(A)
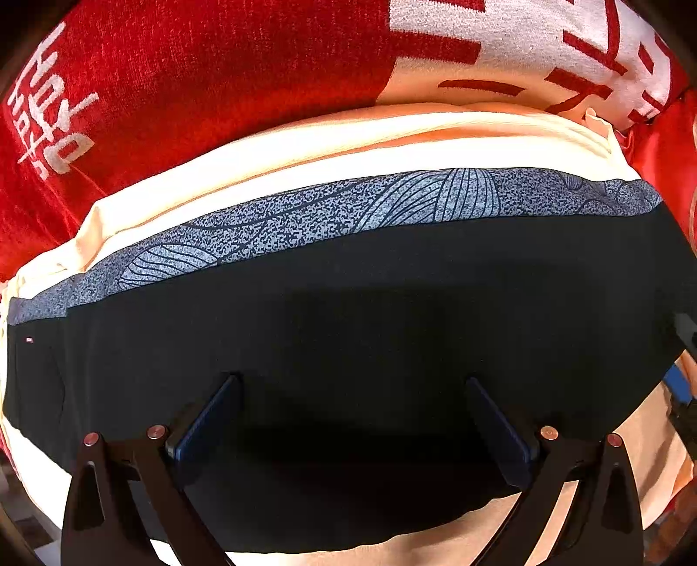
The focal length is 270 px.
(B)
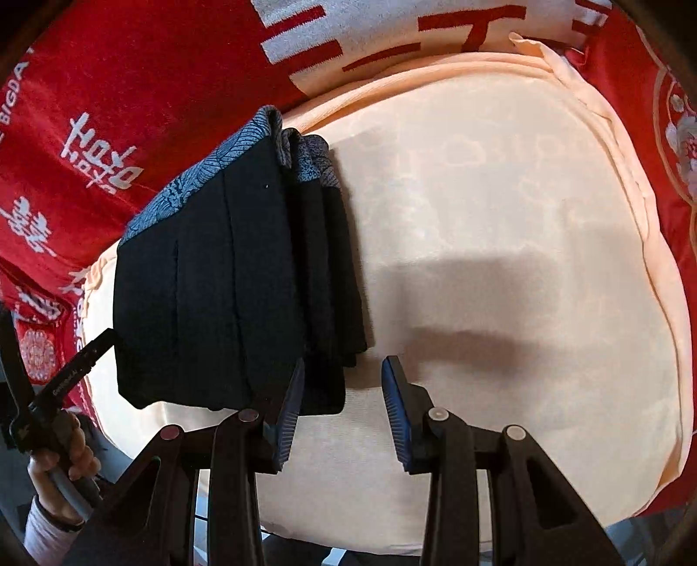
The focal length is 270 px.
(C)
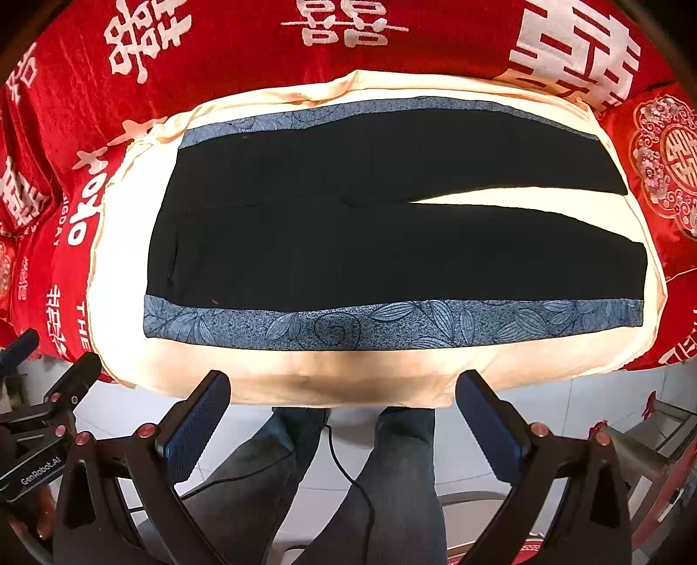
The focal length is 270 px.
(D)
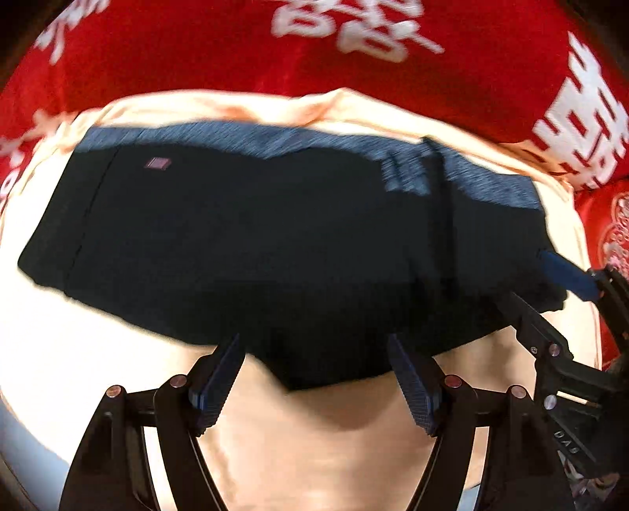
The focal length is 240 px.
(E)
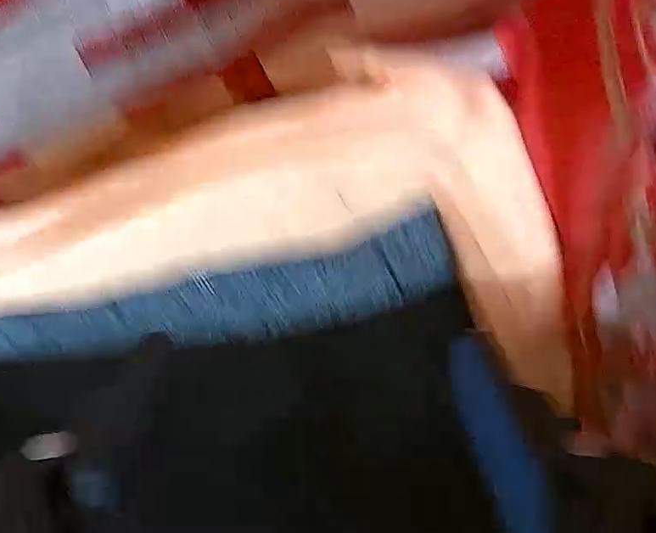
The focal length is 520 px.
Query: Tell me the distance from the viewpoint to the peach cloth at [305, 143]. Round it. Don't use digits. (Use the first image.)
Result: fifteen centimetres
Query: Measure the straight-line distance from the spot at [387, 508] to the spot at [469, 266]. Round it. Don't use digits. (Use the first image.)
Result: fourteen centimetres
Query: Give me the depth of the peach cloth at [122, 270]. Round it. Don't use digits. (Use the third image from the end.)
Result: forty centimetres
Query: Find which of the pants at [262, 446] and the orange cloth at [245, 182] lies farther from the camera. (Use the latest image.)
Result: the orange cloth
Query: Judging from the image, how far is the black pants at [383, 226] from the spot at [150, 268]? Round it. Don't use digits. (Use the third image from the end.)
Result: thirty-nine centimetres
